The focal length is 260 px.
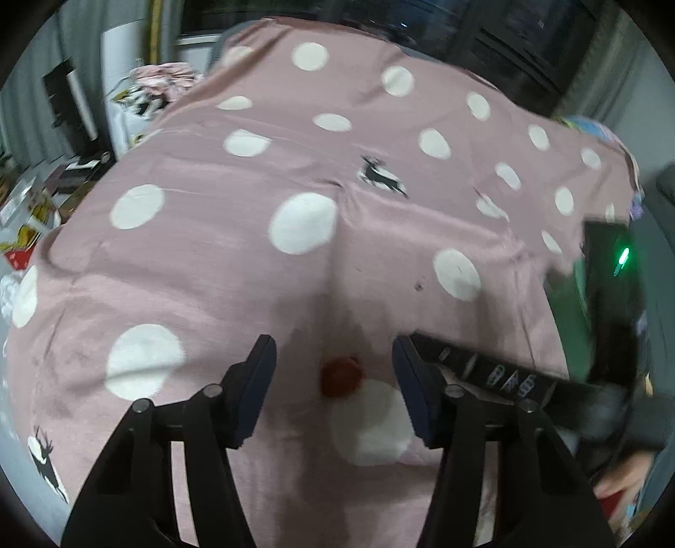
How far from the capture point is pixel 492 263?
0.971 feet

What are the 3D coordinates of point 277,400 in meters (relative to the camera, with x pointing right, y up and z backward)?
(-0.039, -0.079, -0.148)

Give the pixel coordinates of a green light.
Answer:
[624,256]

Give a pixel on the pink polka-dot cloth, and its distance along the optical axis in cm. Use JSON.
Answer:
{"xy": [253, 261], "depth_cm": 21.6}

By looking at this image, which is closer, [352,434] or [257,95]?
[352,434]

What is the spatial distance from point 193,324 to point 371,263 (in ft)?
0.555

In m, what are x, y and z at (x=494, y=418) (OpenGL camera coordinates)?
(0.052, -0.047, -0.065)

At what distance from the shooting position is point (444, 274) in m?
0.269

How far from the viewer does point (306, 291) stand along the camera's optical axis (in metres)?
0.193

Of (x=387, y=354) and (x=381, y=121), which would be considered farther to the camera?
(x=381, y=121)

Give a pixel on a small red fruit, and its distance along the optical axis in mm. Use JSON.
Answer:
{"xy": [341, 376], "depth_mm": 160}

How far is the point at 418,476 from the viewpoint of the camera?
5.47 inches

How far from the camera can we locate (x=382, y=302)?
0.748ft

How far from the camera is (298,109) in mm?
419

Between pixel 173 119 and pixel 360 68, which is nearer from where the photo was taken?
pixel 173 119

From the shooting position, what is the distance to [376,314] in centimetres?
22.0

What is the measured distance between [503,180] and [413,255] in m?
0.367

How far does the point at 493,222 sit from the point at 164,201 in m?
0.421

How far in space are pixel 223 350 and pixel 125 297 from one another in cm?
10.1

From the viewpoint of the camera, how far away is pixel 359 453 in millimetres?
147
